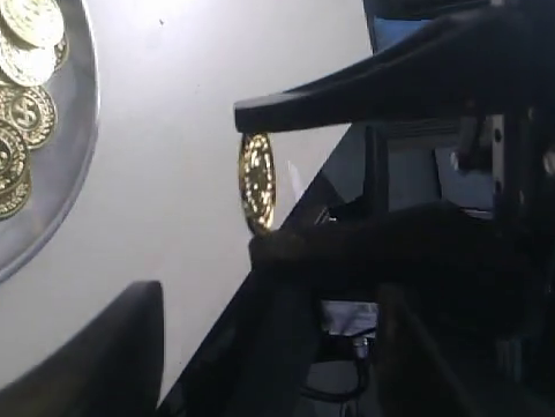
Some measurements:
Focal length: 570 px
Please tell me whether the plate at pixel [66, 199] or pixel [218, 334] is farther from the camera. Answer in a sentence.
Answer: Pixel [218, 334] lies farther out.
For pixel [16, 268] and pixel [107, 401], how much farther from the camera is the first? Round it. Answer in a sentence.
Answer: My estimate is 0.15 meters.
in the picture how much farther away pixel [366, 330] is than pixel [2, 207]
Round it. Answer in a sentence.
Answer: It's 0.25 meters farther away.
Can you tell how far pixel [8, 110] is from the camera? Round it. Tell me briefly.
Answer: Depth: 0.25 meters.
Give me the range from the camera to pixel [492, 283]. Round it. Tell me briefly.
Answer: Depth: 0.15 meters.
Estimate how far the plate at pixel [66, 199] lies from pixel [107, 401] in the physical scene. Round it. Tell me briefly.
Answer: Best guess: 0.20 meters.
